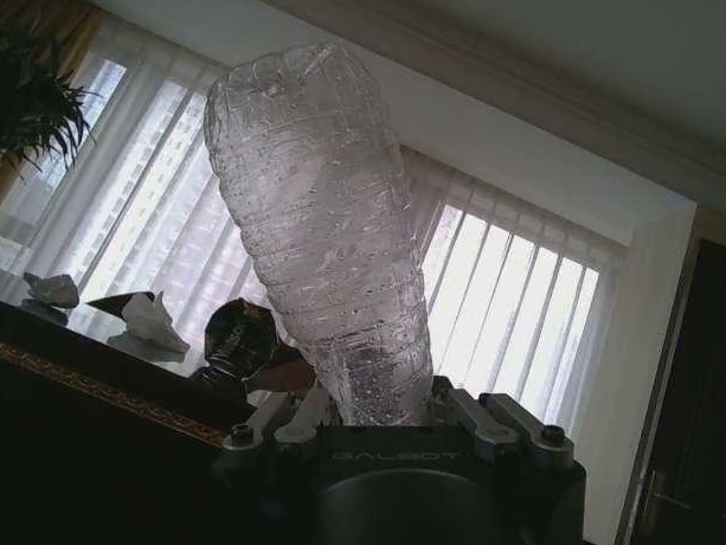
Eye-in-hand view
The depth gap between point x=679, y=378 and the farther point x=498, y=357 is 0.96 metres.
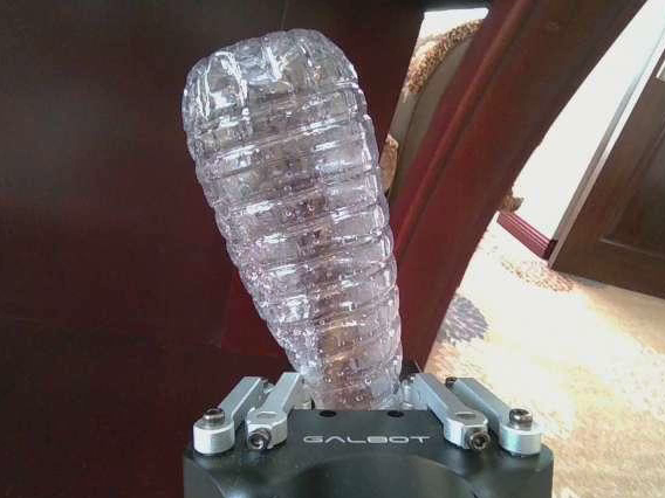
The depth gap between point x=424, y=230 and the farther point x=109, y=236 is 0.34 metres.
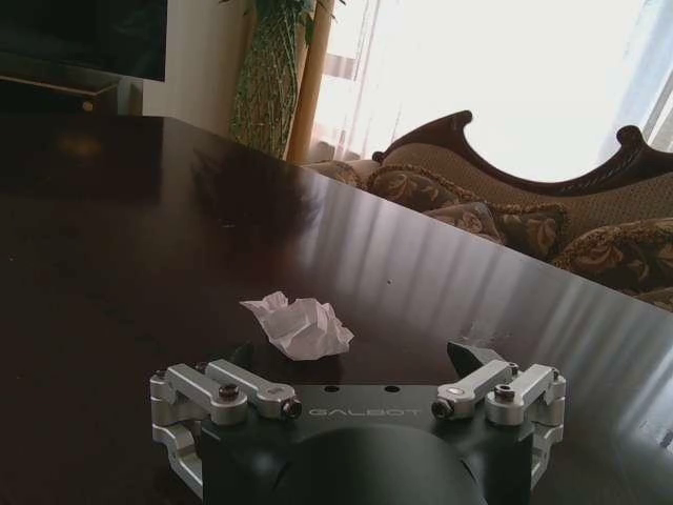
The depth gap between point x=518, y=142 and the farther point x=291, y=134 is 0.65 metres.
